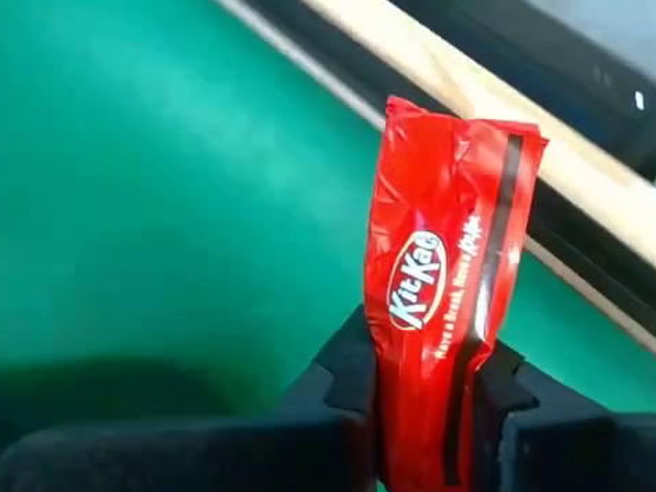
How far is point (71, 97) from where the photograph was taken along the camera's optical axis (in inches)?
12.66

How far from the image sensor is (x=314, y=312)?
23.2 cm

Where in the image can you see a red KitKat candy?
[447,275]

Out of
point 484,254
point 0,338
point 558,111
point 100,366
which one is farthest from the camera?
point 0,338

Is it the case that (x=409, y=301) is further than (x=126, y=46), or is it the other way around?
(x=126, y=46)

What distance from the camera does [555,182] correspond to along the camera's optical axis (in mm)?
169

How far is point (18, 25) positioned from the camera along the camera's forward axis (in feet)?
1.147

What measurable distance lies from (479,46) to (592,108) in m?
0.057

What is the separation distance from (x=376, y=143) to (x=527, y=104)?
2.80 inches

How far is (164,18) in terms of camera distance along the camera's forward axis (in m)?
0.285

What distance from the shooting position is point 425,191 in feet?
0.245

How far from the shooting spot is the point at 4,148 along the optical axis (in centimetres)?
35.4

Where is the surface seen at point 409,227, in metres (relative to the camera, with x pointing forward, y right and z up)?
(0.075, 0.014, 0.003)

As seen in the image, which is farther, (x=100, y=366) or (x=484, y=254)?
(x=100, y=366)

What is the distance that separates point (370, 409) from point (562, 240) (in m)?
0.143

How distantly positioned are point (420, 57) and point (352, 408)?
0.589 feet

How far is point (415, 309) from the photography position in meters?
0.073

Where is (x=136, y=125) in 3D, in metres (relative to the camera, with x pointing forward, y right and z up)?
(0.293, -0.118, 0.075)
